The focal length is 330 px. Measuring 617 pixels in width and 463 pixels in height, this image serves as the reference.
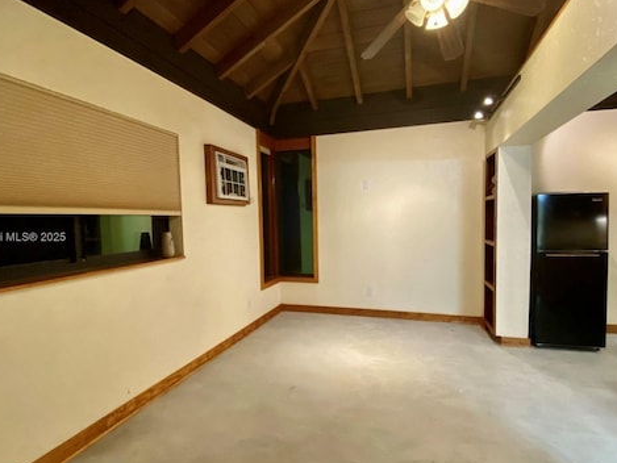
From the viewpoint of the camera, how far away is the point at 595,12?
1.46 meters

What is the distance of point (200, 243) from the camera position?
125 inches

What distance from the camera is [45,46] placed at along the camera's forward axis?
189 cm

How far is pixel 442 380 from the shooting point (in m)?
2.66

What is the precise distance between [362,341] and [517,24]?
3.55m

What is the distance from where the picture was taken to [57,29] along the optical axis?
196 centimetres

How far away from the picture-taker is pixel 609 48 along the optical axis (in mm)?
1352

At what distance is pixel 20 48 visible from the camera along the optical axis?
5.85 feet

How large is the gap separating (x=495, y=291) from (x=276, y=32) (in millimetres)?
3335

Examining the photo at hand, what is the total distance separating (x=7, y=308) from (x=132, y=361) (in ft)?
2.96

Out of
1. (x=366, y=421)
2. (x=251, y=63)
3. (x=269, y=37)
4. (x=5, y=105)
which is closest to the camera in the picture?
(x=5, y=105)

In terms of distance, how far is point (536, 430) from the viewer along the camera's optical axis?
2.00m

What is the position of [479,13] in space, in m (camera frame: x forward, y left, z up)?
(3.24, -1.67, 2.11)

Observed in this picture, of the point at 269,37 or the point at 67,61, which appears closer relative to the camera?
the point at 67,61

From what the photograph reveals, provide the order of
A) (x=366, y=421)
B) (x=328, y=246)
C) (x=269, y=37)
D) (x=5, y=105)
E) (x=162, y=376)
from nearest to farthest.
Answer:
(x=5, y=105) < (x=366, y=421) < (x=162, y=376) < (x=269, y=37) < (x=328, y=246)

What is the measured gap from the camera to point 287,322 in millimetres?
4315

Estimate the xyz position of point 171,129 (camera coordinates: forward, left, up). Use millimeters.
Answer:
(2819, 1125, 840)

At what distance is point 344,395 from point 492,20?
3.72 meters

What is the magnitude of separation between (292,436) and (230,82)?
339 cm

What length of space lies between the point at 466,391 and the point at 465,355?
2.34 ft

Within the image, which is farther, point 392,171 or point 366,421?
point 392,171

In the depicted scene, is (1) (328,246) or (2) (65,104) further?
(1) (328,246)

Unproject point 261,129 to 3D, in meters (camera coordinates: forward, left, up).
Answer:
(4.40, 0.61, 1.32)
